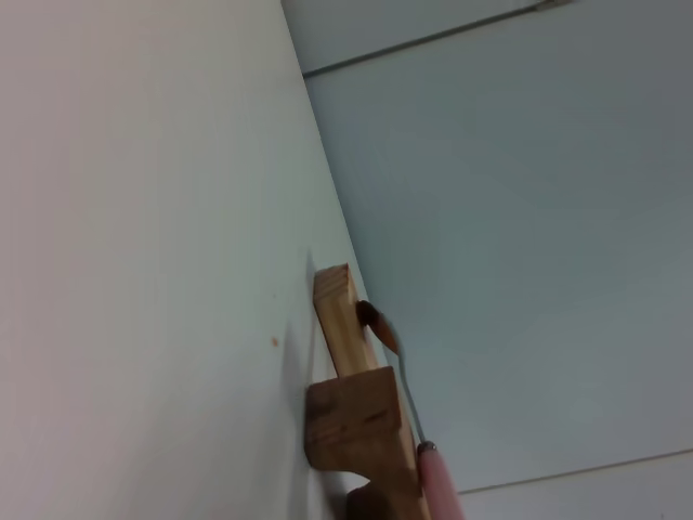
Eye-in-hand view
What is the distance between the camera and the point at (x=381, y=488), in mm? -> 194 millimeters
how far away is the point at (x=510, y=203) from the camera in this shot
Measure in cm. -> 49.3 centimeters
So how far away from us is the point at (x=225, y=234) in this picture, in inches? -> 6.7 inches
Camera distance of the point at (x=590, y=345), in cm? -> 53.9 centimeters
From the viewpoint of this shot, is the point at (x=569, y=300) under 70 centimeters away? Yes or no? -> yes
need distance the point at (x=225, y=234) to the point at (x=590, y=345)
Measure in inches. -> 17.4 inches
